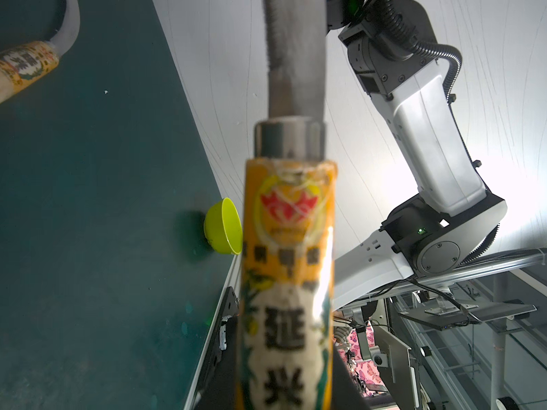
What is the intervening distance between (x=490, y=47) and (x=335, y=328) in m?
0.79

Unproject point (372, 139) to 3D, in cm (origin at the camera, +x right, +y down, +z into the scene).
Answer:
(25.8, -16.0, 58.5)

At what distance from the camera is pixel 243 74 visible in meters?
0.53

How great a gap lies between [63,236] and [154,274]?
0.372 feet

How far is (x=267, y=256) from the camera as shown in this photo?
0.177 ft

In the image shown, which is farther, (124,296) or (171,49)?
(171,49)

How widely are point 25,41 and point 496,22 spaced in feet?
2.64

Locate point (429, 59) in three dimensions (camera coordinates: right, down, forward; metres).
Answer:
(0.159, -0.139, 0.226)

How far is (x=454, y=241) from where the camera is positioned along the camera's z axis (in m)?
0.28

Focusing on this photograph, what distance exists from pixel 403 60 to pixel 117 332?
0.38m

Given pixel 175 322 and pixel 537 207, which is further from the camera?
pixel 537 207

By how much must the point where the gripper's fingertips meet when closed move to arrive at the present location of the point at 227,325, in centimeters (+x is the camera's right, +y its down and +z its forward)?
(-8.7, 15.8, 33.3)

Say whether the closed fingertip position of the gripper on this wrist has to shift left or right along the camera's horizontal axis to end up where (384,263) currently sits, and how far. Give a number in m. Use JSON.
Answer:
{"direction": "right", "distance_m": 0.159}

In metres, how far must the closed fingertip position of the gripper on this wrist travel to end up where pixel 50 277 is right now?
0.19

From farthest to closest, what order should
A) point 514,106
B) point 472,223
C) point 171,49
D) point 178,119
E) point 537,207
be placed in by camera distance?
point 537,207 → point 514,106 → point 171,49 → point 178,119 → point 472,223

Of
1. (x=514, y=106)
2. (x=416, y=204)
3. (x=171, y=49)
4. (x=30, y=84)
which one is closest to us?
(x=30, y=84)

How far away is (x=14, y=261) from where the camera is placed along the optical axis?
160mm

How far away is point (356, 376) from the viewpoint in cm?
127.9

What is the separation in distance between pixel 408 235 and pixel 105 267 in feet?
1.19

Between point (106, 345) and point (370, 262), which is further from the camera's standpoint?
point (370, 262)

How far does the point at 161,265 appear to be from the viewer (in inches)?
12.01

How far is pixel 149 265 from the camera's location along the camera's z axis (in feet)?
0.93

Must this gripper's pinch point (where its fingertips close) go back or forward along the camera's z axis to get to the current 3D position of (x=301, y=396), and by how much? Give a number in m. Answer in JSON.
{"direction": "back", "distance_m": 0.041}

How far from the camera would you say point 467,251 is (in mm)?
290

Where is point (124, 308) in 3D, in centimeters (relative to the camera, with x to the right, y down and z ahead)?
(-14.9, 9.7, 23.6)

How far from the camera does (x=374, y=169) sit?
2.008 feet

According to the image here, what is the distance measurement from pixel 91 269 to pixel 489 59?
82.1 centimetres
